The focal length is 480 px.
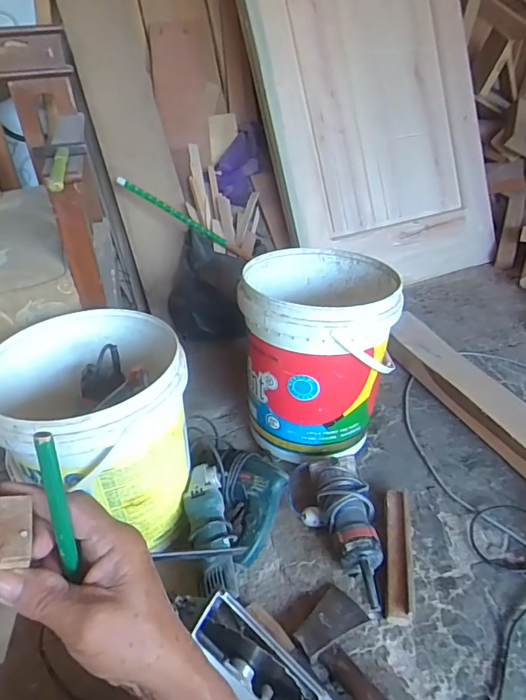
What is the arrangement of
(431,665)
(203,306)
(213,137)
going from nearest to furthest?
(431,665)
(203,306)
(213,137)

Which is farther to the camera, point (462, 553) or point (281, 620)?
point (462, 553)

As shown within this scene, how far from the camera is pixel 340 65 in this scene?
56.62 inches

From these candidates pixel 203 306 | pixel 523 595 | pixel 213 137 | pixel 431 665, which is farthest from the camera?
pixel 213 137

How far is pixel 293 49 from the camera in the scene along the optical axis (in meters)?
1.41

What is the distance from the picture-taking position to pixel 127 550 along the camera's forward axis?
0.998 feet

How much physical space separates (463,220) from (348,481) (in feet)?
3.77

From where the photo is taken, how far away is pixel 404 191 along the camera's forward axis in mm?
1559

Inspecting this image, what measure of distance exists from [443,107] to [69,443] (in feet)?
5.02

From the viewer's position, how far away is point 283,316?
0.81 metres

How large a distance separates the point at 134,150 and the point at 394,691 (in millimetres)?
1464

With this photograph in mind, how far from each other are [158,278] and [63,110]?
500mm

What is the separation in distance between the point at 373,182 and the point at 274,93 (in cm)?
39.8

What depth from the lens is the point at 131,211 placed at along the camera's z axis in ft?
4.74

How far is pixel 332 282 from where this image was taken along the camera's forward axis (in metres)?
1.07

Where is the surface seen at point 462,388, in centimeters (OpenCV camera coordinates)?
(45.6, 8.9, 110.1)

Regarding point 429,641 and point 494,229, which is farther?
point 494,229

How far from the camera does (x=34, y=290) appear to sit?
87.3cm

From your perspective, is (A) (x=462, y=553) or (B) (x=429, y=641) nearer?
(B) (x=429, y=641)

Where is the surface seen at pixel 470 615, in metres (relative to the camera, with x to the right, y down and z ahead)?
(0.330, 0.422, 0.757)

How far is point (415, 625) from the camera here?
0.75 metres

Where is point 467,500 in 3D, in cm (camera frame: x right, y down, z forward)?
(39.8, 29.4, 93.5)

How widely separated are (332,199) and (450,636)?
46.41 inches
